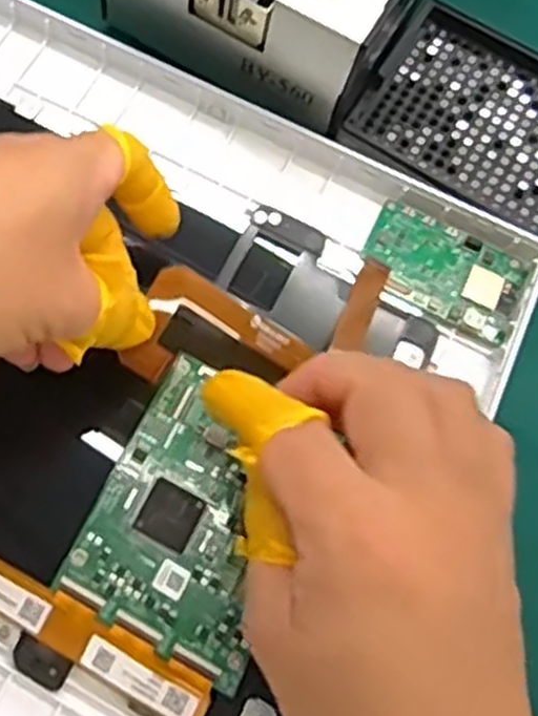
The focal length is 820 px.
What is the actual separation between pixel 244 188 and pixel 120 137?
8.8cm

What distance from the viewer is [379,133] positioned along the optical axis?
36.6 centimetres

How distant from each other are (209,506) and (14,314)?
11.5 cm

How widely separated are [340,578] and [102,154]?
0.142 meters

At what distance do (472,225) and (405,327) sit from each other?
0.053m

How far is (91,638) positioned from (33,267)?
0.137 metres

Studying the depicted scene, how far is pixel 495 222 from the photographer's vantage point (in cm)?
34.7

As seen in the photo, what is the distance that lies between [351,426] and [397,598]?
50 millimetres

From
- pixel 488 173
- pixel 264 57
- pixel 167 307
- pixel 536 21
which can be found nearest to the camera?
pixel 167 307

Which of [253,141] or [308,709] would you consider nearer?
[308,709]

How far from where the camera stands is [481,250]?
352mm

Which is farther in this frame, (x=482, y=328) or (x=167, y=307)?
(x=482, y=328)

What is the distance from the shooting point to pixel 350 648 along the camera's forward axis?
9.24 inches

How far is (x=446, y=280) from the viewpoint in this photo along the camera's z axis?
1.140ft

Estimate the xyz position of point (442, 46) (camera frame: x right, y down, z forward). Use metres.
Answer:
(0.083, -0.148, 0.382)

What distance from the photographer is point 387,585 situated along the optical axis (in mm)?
233

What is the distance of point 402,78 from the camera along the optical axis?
375 mm

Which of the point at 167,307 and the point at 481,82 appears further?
the point at 481,82

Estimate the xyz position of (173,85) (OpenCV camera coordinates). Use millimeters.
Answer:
(-42, -121, 349)

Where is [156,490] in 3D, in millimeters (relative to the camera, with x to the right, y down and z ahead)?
(-41, 46, 302)

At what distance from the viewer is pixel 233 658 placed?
0.967 feet

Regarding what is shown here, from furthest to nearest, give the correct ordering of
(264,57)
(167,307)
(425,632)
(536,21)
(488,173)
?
(536,21) → (488,173) → (264,57) → (167,307) → (425,632)

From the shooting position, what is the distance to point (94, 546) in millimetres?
295
